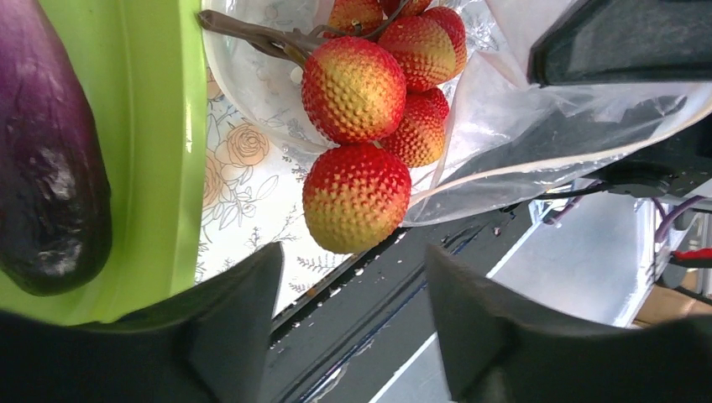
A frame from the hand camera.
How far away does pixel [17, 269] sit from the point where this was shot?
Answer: 14.3 cm
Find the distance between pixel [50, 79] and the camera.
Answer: 13.7 cm
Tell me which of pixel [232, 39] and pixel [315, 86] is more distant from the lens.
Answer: Pixel [232, 39]
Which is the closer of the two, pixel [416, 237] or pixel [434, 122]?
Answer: Pixel [434, 122]
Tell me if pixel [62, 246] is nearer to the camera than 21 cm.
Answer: Yes
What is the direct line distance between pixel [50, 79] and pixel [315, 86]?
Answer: 10.6 cm
